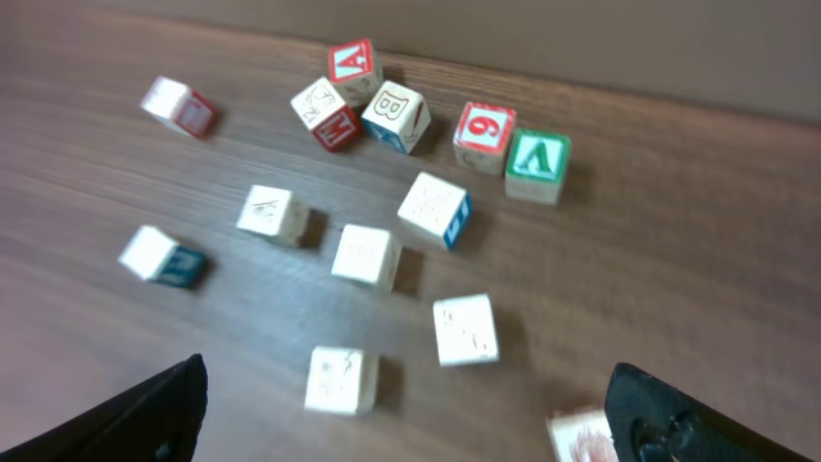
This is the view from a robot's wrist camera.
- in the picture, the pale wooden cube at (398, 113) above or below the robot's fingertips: above
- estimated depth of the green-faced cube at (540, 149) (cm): 23
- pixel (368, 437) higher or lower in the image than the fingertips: lower
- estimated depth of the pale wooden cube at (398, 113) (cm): 26
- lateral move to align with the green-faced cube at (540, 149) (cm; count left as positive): -7
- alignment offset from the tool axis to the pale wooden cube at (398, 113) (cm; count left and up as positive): +1, +3
